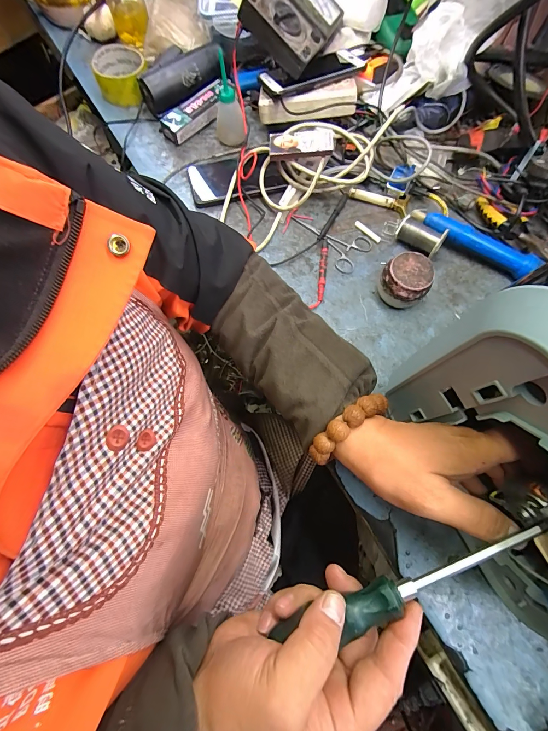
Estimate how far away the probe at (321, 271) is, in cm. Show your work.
Edge pixels: (326, 242), (313, 309)
Physical size ~ 9.7 cm
Apparent size = sqrt((326 - 313)**2 + (309 - 242)**2) = 68 px
Focal length ~ 320 px
Distance = focal length * physical size / apparent size = 320 * 9.7 / 68 = 45.6 cm
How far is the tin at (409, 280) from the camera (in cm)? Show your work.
Edge pixels: (406, 251), (406, 308)
Physical size ~ 7.6 cm
Apparent size = 308 - 251 = 57 px
Distance = focal length * physical size / apparent size = 320 * 7.6 / 57 = 42.7 cm
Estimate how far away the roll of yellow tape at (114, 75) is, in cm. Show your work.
Edge pixels: (117, 43), (117, 106)
Physical size ~ 10.8 cm
Apparent size = 106 - 43 = 63 px
Distance = focal length * physical size / apparent size = 320 * 10.8 / 63 = 54.9 cm
